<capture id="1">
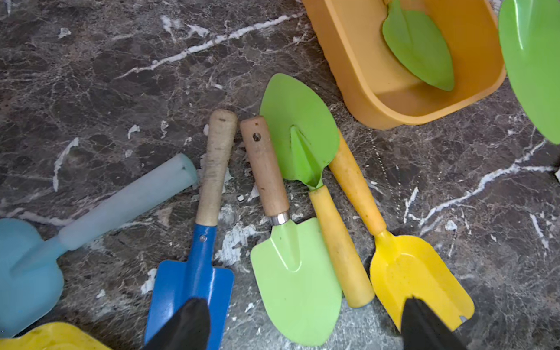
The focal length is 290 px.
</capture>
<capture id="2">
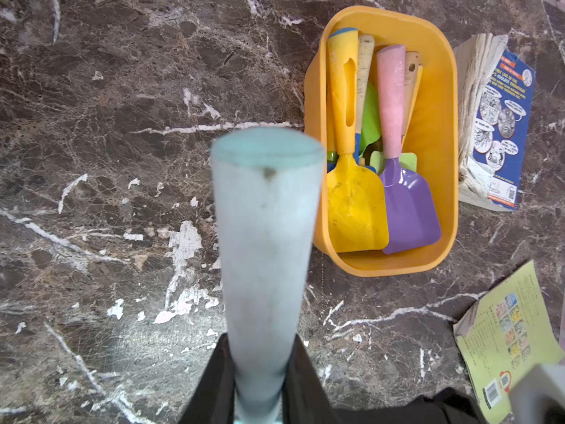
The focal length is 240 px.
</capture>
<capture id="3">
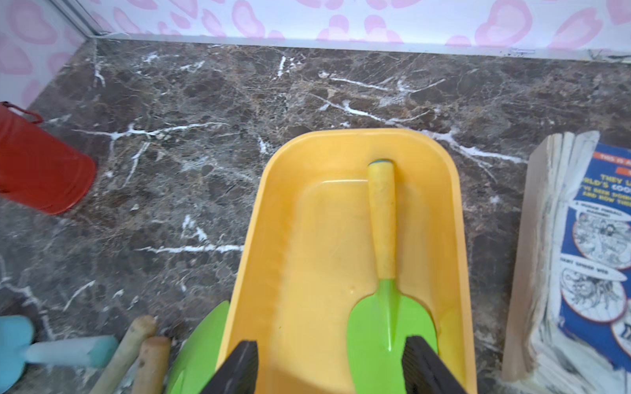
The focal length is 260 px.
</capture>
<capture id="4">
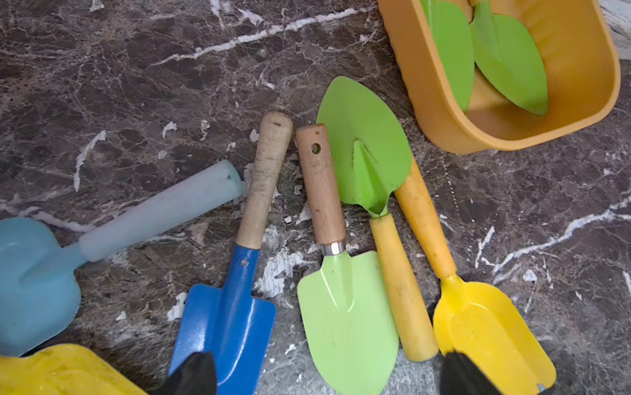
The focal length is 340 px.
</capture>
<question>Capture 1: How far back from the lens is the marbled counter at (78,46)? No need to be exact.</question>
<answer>Approx. 26 cm</answer>
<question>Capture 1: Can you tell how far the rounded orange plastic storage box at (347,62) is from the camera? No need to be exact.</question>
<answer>Approx. 24 cm</answer>
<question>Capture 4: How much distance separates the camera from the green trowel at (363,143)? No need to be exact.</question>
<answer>Approx. 25 cm</answer>
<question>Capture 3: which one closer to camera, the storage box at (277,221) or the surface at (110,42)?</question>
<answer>The storage box at (277,221)</answer>
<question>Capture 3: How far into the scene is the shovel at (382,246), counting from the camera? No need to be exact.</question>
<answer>Approx. 23 cm</answer>
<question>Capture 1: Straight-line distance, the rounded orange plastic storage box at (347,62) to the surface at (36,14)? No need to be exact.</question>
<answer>Approx. 27 cm</answer>
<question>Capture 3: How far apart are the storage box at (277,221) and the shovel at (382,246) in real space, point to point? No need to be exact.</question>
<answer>Approx. 10 cm</answer>
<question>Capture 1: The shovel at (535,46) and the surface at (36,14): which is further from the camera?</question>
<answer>The surface at (36,14)</answer>
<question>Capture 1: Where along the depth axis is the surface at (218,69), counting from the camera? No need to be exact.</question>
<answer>Approx. 28 cm</answer>
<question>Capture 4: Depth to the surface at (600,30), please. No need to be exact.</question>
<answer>Approx. 26 cm</answer>
